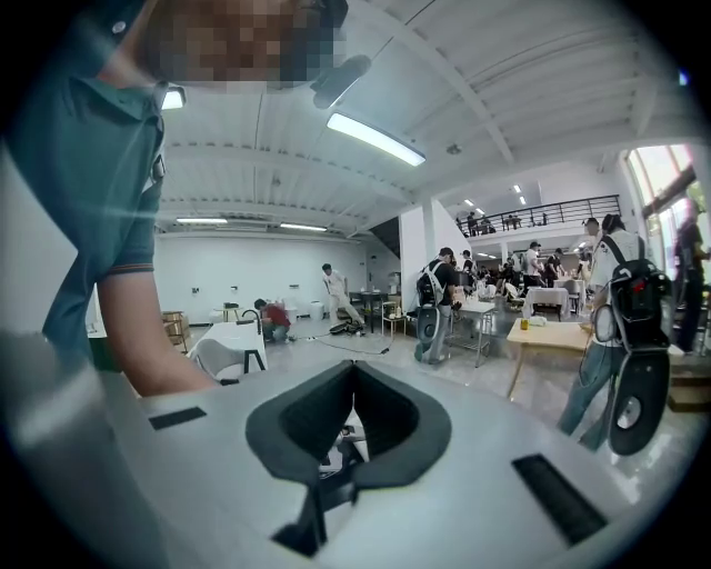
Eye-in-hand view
How far is the surface at [281, 368] from where the picture was taken? (in m) Number only.
Answer: 2.15
Could you estimate how far the surface at [280, 216] is from the camera? (in m) Number only.
Answer: 3.35
Distance from camera: which is greater, the surface at [337, 133] or the surface at [407, 332]?
Answer: surface at [407, 332]
Depth of the surface at [307, 236] from the viewer? (in m) Number only.
Answer: 4.55
